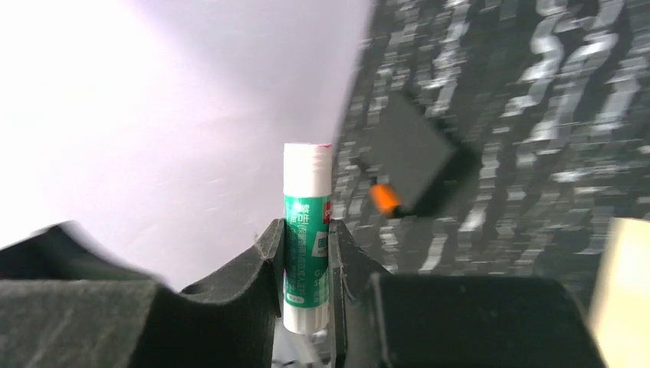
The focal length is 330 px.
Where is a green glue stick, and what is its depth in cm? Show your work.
Position in the image: (307, 157)
Edges: (306, 333), (307, 143)
Apparent span = sqrt((307 - 306)**2 + (333 - 143)**2) = 190 px
Physical span ~ 7.9 cm
Depth = focal length * physical span / apparent span = 330 * 7.9 / 190 = 13.7 cm
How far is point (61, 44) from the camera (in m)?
0.518
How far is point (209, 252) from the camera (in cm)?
69.8
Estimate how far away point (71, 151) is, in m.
0.560
